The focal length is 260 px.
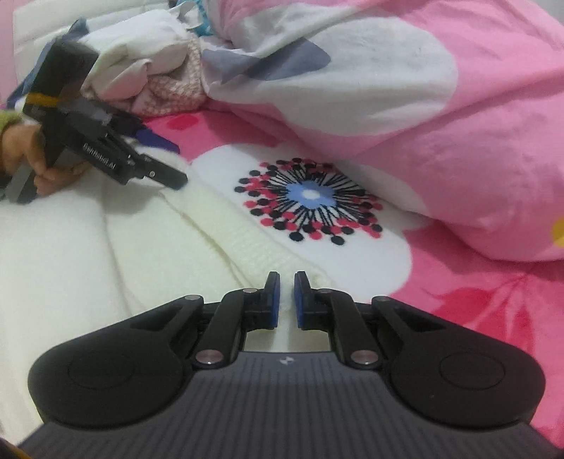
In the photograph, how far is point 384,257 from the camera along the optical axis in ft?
0.669

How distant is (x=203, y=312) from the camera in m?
0.086

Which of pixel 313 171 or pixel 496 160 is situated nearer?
pixel 496 160

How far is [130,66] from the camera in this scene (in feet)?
0.918

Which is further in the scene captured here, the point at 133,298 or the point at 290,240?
the point at 290,240

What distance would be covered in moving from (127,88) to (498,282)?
0.521 m

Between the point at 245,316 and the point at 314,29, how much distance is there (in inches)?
8.46

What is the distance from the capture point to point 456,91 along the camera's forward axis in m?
0.141

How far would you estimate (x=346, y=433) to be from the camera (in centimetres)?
3.4

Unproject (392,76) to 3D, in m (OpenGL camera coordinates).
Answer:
(0.077, 0.103, -0.159)

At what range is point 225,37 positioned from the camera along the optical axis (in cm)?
29.9

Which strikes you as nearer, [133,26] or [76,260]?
[76,260]

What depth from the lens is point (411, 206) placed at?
20.9cm

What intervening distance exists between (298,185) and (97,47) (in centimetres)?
39.0

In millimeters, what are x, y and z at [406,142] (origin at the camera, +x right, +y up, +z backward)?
(88, 56, -175)

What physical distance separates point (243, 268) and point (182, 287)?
0.040 m

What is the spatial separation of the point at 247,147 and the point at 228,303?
24.9 centimetres

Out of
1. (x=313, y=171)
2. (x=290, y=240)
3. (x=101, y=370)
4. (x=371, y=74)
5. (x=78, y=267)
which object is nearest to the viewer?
(x=101, y=370)

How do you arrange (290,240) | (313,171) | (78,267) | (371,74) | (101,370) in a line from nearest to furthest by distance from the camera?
(101,370), (78,267), (371,74), (290,240), (313,171)

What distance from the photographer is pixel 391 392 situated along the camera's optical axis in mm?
44

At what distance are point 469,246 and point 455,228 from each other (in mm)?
42

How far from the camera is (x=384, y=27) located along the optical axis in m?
0.156

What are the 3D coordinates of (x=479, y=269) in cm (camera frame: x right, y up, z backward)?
(18.2, -4.7, -19.7)
